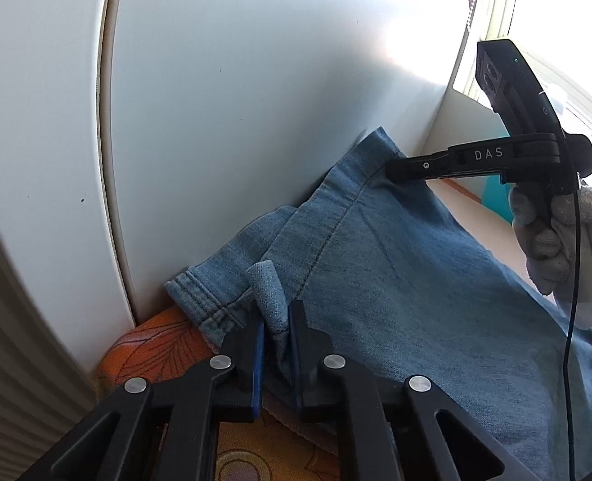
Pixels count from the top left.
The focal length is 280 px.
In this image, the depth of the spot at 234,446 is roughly 79 mm.
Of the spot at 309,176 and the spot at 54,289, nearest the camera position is the spot at 54,289.
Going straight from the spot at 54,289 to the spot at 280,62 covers 123 mm.
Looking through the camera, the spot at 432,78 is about 318 mm away.
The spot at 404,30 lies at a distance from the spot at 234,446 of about 294 mm.
